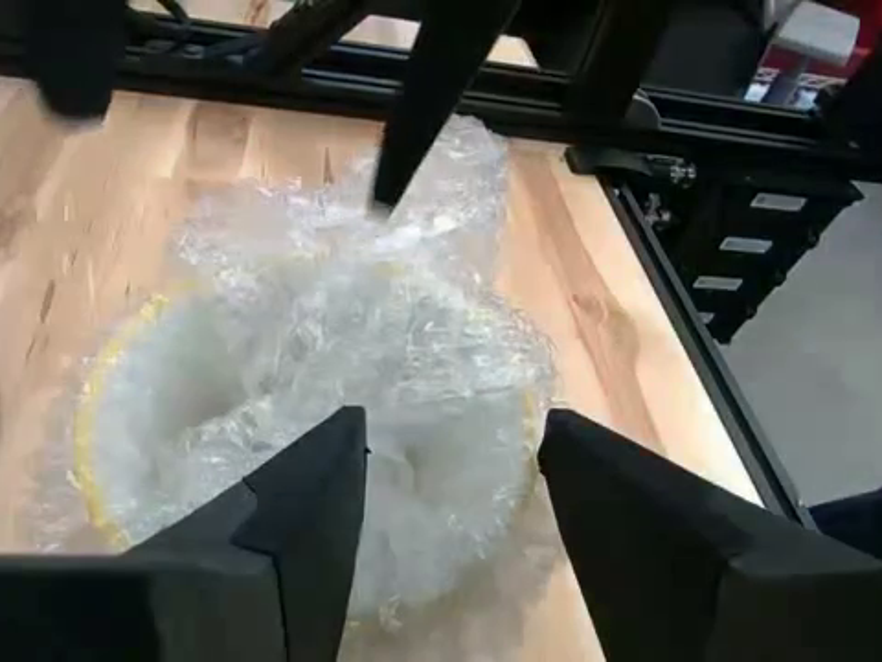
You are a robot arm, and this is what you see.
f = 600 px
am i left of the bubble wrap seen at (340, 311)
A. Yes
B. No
B

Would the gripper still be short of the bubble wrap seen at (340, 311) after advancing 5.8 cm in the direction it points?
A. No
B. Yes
A

